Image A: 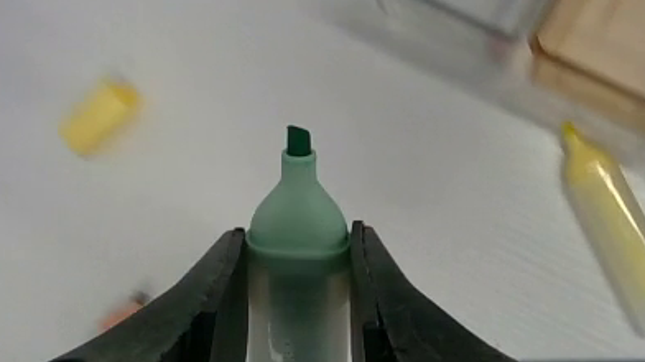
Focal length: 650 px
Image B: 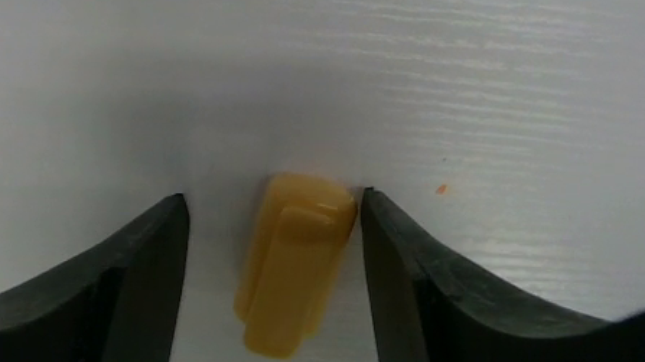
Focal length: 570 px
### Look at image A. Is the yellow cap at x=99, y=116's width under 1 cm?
No

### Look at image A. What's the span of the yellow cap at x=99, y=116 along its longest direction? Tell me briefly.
I'd say 5.0 cm.

